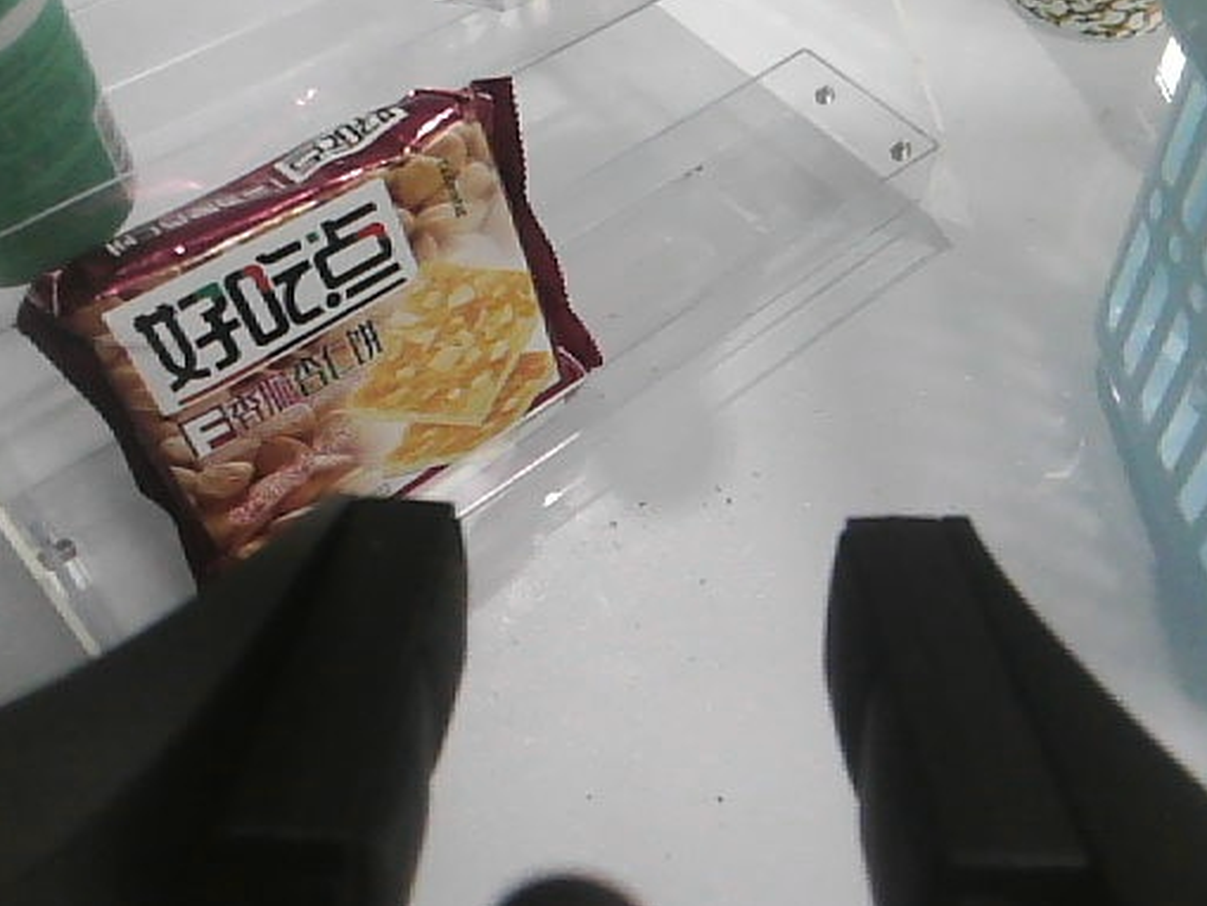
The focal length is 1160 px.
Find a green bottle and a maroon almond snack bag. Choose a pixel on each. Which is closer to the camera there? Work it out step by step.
Green bottle: pixel (15, 157), depth ≈ 29.7 cm
Maroon almond snack bag: pixel (333, 323), depth ≈ 33.1 cm
Comparison: 29.7 < 33.1
Closer: green bottle
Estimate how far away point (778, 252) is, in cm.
47.7
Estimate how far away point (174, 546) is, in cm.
38.7
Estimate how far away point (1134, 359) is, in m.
0.400
